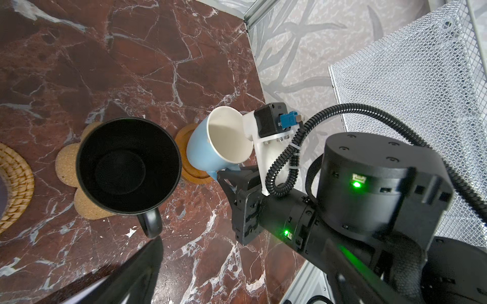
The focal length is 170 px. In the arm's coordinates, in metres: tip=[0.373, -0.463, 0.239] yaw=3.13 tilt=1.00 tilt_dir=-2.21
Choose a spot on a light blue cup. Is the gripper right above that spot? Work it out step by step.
Light blue cup: at (213, 149)
Where the gripper would land: (158, 227)
Gap right in the image ≈ 0.050 m
Gap up in the image ≈ 0.089 m
Image right, in the arm's axes = (cos(yaw), sin(yaw)) = (cos(3.13), sin(3.13)) = (-1.000, 0.012)
Image up, in the arm's axes = (-sin(yaw), cos(yaw)) = (-0.012, -1.000)
Move = gap right · image right + gap up · image up = 0.050 · (-1.000, 0.012) + 0.089 · (-0.012, -1.000) = (-0.051, -0.088) m
Target = tip + move = (0.373, -0.463) + (-0.051, -0.088) = (0.322, -0.551) m
Length of the move = √((-0.051)² + (-0.088)²) = 0.102 m
Lined up (within 0.02 m)? 0.102 ≥ 0.02, so no
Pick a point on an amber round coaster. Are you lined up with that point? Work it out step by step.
Amber round coaster: at (193, 175)
Where the gripper would land: (158, 227)
Gap right in the image ≈ 0.077 m
Gap up in the image ≈ 0.071 m
Image right, in the arm's axes = (cos(yaw), sin(yaw)) = (cos(3.13), sin(3.13)) = (-1.000, 0.012)
Image up, in the arm's axes = (-sin(yaw), cos(yaw)) = (-0.012, -1.000)
Move = gap right · image right + gap up · image up = 0.077 · (-1.000, 0.012) + 0.071 · (-0.012, -1.000) = (-0.078, -0.070) m
Target = tip + move = (0.373, -0.463) + (-0.078, -0.070) = (0.295, -0.533) m
Length of the move = √((-0.078)² + (-0.070)²) = 0.105 m
Lined up (within 0.02 m)? 0.105 ≥ 0.02, so no
